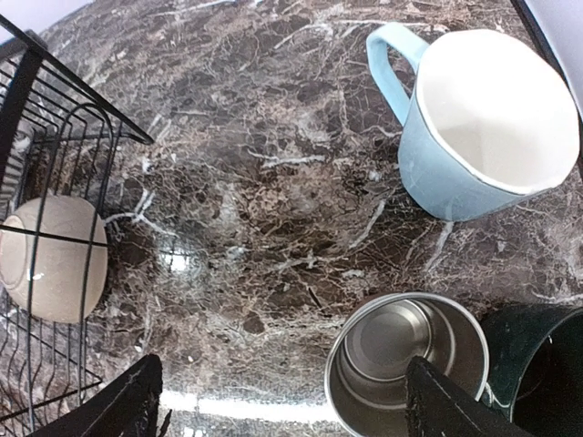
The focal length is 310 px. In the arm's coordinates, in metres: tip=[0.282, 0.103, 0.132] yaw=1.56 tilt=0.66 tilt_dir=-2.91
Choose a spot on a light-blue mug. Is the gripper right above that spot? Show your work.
Light-blue mug: pixel (472, 93)
Going straight down, the gripper lands at: (317, 325)
Error right in the picture ≈ 0.100 m
Error up in the picture ≈ 0.130 m
Picture right, in the arm's axes = (cos(yaw), sin(yaw)) = (cos(1.56), sin(1.56)) = (0.011, 1.000)
Picture up, in the arm's axes = (-sin(yaw), cos(yaw)) = (-1.000, 0.011)
Move = error right * picture right + error up * picture up = 0.100 * (0.011, 1.000) + 0.130 * (-1.000, 0.011) = (-0.129, 0.101) m
New position = tip + move = (0.282, 0.103) + (-0.129, 0.101) = (0.153, 0.204) m
Length of the move = sqrt((-0.129)^2 + 0.101^2) = 0.164 m
Lined up (within 0.02 m)? 0.164 >= 0.02, so no
